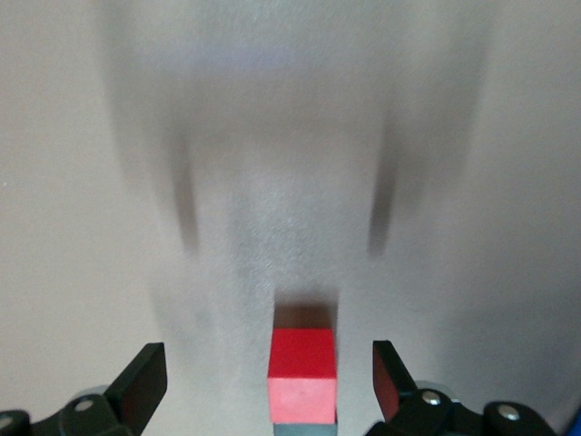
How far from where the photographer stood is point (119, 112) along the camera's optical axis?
0.501ft

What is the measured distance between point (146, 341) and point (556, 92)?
245mm

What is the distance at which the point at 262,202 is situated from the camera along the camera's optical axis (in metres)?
0.170

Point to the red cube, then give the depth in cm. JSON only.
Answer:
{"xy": [302, 376], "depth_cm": 17.3}

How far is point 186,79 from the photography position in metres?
0.147

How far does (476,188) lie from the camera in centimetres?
16.6

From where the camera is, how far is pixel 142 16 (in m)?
0.137

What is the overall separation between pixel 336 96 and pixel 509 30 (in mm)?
72

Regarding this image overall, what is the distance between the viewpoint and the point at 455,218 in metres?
0.173

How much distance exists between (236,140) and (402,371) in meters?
0.114

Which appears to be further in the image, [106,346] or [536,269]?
[106,346]

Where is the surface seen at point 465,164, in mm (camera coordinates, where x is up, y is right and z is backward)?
(25, 79, -161)

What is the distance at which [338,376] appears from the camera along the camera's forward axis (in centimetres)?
22.1

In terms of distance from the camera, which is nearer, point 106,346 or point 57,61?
point 57,61

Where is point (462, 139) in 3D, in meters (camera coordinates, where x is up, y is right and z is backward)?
(0.036, 0.076, -0.156)

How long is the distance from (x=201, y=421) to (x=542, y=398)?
229mm

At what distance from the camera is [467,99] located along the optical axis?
0.487 ft

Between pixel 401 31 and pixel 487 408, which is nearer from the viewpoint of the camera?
pixel 487 408
